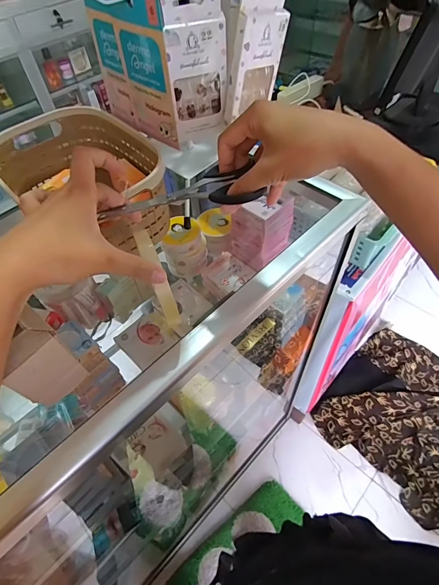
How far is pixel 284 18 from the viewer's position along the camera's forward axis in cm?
35.9

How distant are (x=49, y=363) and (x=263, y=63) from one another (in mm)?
374

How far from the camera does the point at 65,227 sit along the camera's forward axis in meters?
0.248

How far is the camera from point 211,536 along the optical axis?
3.614 feet

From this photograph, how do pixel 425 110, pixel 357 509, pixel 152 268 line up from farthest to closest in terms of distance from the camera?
pixel 357 509 > pixel 425 110 > pixel 152 268

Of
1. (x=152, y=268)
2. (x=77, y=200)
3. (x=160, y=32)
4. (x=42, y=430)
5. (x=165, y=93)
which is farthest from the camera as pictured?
(x=42, y=430)

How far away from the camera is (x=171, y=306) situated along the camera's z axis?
0.313 metres

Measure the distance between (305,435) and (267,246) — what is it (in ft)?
3.063

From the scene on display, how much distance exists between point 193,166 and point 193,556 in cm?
115.6

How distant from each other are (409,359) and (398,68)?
106.4cm

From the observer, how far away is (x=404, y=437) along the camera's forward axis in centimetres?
123.5

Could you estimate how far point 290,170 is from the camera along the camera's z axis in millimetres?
271

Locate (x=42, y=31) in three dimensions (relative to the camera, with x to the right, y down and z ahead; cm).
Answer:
(-71.6, -105.7, 139.4)

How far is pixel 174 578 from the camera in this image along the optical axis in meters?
1.039

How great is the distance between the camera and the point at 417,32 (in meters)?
0.683

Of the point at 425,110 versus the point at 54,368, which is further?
the point at 425,110

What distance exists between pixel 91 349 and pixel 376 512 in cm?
112.6

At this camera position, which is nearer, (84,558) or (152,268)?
(152,268)

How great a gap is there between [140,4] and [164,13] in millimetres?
25

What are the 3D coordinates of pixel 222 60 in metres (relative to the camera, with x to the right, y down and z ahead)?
(0.003, -0.244, 0.362)

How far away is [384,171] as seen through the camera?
24.3 centimetres

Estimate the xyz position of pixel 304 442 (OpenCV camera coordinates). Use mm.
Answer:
(308, 542, 1246)

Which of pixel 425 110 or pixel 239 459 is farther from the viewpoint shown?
pixel 239 459
